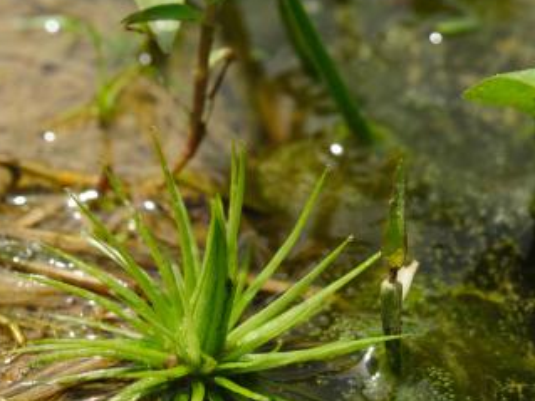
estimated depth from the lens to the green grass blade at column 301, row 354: 309 mm
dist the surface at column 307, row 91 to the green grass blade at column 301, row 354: 100 mm
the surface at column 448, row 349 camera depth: 331 mm
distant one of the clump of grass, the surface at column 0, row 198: the surface at column 0, row 198
